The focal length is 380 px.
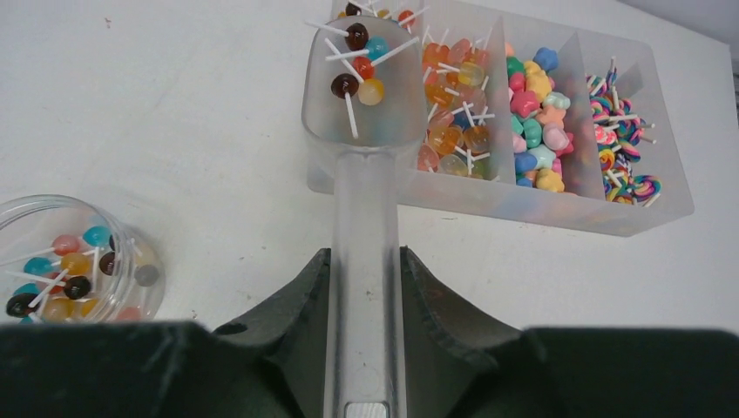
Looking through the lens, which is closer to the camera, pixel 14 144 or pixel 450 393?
pixel 450 393

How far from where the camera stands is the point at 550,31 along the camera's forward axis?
0.333 meters

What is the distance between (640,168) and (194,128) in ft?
1.227

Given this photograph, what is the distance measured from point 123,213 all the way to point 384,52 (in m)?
0.212

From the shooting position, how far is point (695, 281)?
1.052 feet

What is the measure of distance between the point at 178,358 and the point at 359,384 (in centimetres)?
8.3

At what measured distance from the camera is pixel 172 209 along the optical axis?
0.269 metres

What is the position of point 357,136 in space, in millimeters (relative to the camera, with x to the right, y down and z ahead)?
(-5, -32, 158)

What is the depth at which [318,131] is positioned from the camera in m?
0.160

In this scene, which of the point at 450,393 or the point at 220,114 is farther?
the point at 220,114

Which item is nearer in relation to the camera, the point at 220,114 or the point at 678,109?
the point at 220,114

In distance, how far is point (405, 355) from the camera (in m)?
0.102

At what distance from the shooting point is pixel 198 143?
0.291m

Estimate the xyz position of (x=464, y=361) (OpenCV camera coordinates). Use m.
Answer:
(0.011, 0.018, 0.045)

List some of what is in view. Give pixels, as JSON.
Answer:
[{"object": "clear divided tray", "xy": [523, 211]}, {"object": "clear plastic scoop", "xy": [362, 110]}]

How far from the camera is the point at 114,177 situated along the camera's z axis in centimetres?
27.1

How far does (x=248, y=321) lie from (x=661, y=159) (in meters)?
0.356

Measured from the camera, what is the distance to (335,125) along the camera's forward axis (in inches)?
6.33
